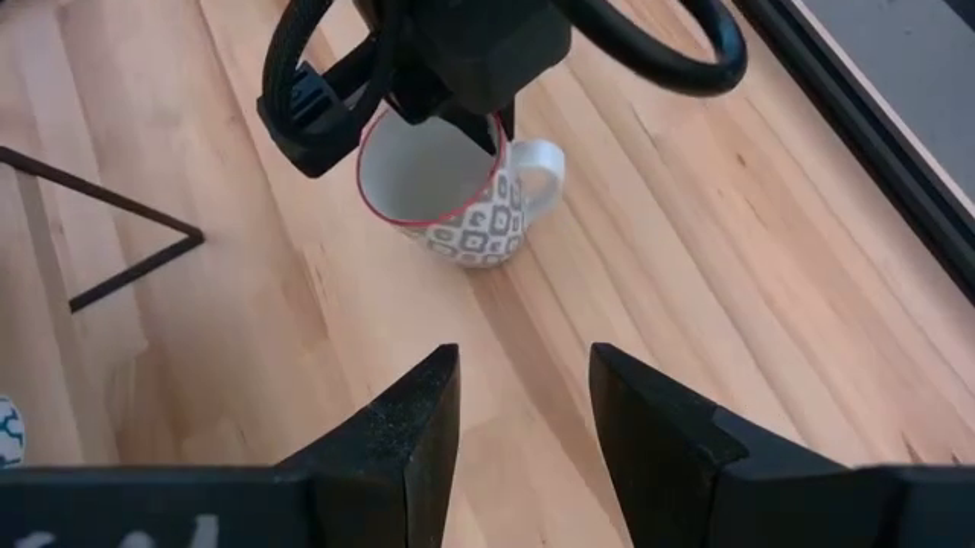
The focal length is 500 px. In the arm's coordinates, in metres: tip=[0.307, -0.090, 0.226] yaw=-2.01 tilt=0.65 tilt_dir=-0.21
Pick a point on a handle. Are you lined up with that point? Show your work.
Handle: pixel (537, 154)
Spot straight below the gripper: (562, 401)
Offset right in the picture ≈ -0.006 m
Offset up in the picture ≈ 0.132 m
Picture right, in the arm's axes = (cos(yaw), sin(yaw)) = (cos(-2.01), sin(-2.01)) = (-0.425, -0.905)
Picture up, in the arm's axes = (-sin(yaw), cos(yaw)) = (0.905, -0.425)
Move = offset right × picture right + offset up × picture up = -0.006 × (-0.425, -0.905) + 0.132 × (0.905, -0.425) = (0.122, -0.051) m
Target = tip + move = (0.307, -0.090) + (0.122, -0.051) = (0.429, -0.141) m
Length of the move = √(0.122² + (-0.051)²) = 0.132 m
Lined up (within 0.02 m)? 0.132 ≥ 0.02, so no
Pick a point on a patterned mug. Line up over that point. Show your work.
Patterned mug: pixel (442, 189)
Spot straight below the gripper: (562, 401)
Offset right in the picture ≈ -0.062 m
Offset up in the picture ≈ 0.118 m
Picture right, in the arm's axes = (cos(yaw), sin(yaw)) = (cos(-2.01), sin(-2.01)) = (-0.425, -0.905)
Picture up, in the arm's axes = (-sin(yaw), cos(yaw)) = (0.905, -0.425)
Move = offset right × picture right + offset up × picture up = -0.062 × (-0.425, -0.905) + 0.118 × (0.905, -0.425) = (0.133, 0.006) m
Target = tip + move = (0.307, -0.090) + (0.133, 0.006) = (0.440, -0.084) m
Length of the move = √(0.133² + 0.006²) = 0.133 m
Already lined up (within 0.02 m)? 0.133 ≥ 0.02, so no
